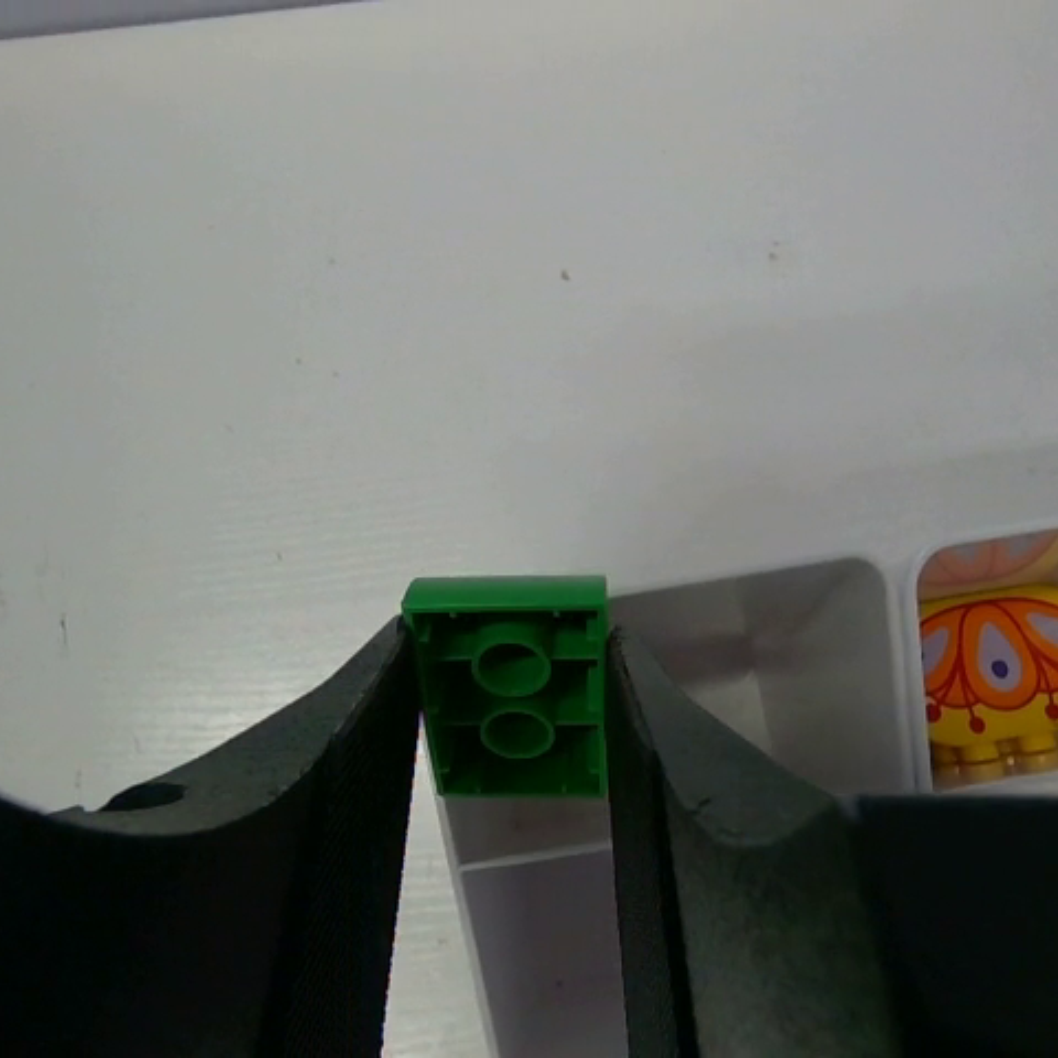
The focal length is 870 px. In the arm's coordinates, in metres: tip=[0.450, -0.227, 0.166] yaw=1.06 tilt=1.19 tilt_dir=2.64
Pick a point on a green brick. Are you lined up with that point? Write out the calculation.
Green brick: at (510, 695)
Spot straight below the gripper: (513, 636)
Gap right in the picture ≈ 0.000 m
Gap up in the picture ≈ -0.009 m
Picture right, in the arm's axes = (cos(yaw), sin(yaw)) = (cos(1.06), sin(1.06)) = (0.489, 0.872)
Picture up, in the arm's axes = (-sin(yaw), cos(yaw)) = (-0.872, 0.489)
Move = gap right · picture right + gap up · picture up = 0.000 · (0.489, 0.872) + (-0.009) · (-0.872, 0.489) = (0.008, -0.004) m
Target = tip + move = (0.450, -0.227) + (0.008, -0.004) = (0.458, -0.231) m
Length of the move = √(0.008² + (-0.004)²) = 0.009 m
Lined up (within 0.02 m)? 0.009 < 0.02, so yes
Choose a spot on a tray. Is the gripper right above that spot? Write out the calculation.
Tray: at (880, 664)
Spot straight below the gripper: (513, 636)
Gap right in the picture ≈ 0.073 m
Gap up in the picture ≈ 0.001 m
Picture right, in the arm's axes = (cos(yaw), sin(yaw)) = (cos(1.06), sin(1.06)) = (0.489, 0.872)
Picture up, in the arm's axes = (-sin(yaw), cos(yaw)) = (-0.872, 0.489)
Move = gap right · picture right + gap up · picture up = 0.073 · (0.489, 0.872) + 0.001 · (-0.872, 0.489) = (0.035, 0.064) m
Target = tip + move = (0.450, -0.227) + (0.035, 0.064) = (0.485, -0.163) m
Length of the move = √(0.035² + 0.064²) = 0.073 m
Lined up (within 0.02 m)? 0.073 ≥ 0.02, so no
